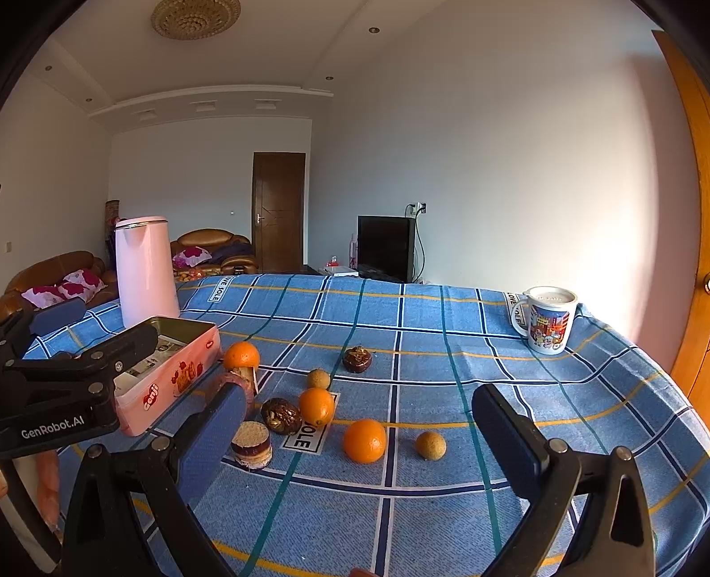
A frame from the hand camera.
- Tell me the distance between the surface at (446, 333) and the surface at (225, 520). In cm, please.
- 42 cm.
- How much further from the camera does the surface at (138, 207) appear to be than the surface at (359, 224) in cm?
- 86 cm.
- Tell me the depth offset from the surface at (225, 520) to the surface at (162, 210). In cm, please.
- 327 cm.
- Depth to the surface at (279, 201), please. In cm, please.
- 430 cm.
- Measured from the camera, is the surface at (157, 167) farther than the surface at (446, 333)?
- Yes.
